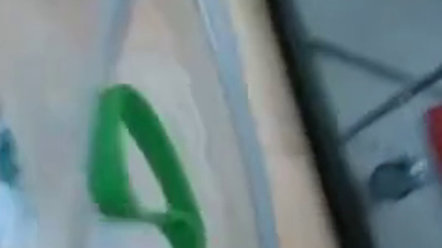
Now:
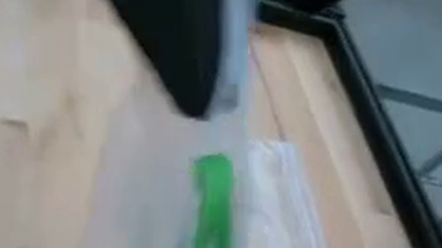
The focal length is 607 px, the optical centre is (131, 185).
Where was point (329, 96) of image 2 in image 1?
[252, 26]
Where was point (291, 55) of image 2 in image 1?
out of view
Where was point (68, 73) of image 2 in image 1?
out of view
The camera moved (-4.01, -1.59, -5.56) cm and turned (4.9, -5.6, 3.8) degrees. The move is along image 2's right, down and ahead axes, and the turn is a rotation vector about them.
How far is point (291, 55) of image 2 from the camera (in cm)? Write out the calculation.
In image 1: out of view, so can't triangulate
Estimated depth ≈ 57.3 cm
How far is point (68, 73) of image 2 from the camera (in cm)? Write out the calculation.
In image 1: out of view, so can't triangulate
Estimated depth ≈ 43.0 cm
